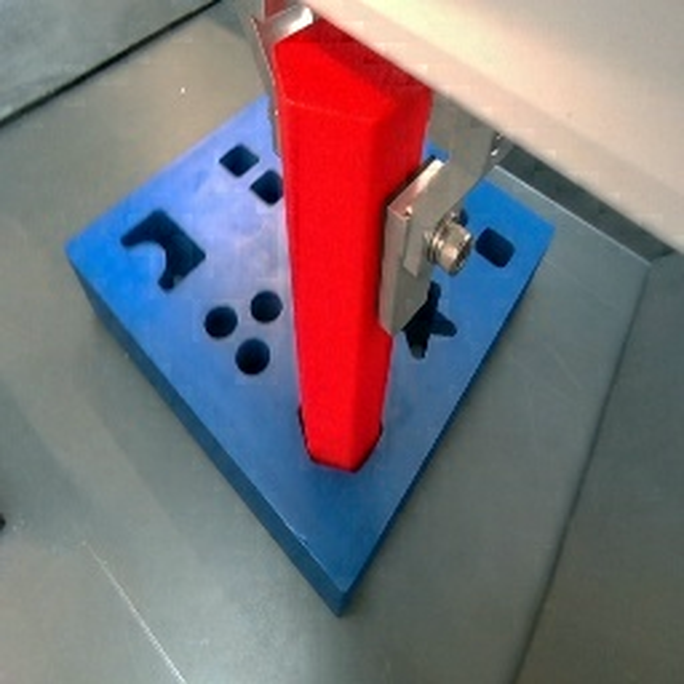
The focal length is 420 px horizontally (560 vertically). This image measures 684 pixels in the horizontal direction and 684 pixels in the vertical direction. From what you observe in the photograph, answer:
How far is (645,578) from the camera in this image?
0.20 metres

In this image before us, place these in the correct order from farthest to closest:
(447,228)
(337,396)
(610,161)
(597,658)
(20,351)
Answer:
1. (20,351)
2. (597,658)
3. (337,396)
4. (447,228)
5. (610,161)

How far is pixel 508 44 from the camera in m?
0.07

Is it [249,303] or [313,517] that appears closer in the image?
[313,517]

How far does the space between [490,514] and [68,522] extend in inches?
9.51

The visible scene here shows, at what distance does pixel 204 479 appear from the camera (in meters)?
0.25

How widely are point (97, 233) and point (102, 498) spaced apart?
12.1cm

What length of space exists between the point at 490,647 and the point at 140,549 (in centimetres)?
19.1

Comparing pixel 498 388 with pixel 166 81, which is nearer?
pixel 498 388

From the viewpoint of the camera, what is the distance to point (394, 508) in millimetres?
194

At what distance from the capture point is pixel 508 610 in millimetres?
222

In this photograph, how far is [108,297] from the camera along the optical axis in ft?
0.78

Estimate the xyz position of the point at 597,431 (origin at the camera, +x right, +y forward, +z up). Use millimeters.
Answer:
(172, 271, -44)

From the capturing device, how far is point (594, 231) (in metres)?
0.35

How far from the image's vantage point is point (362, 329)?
0.14 m

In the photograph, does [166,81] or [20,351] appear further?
[166,81]

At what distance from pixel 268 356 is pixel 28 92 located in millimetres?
350

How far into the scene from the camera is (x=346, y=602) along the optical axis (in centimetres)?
20.1

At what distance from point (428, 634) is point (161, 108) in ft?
1.33

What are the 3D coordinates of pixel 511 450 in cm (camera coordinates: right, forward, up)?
(11.2, 26.2, -5.1)

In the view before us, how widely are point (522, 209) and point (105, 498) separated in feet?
0.99

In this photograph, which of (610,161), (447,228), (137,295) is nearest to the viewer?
(610,161)

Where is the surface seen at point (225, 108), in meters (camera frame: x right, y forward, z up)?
(-0.107, 0.407, 0.172)
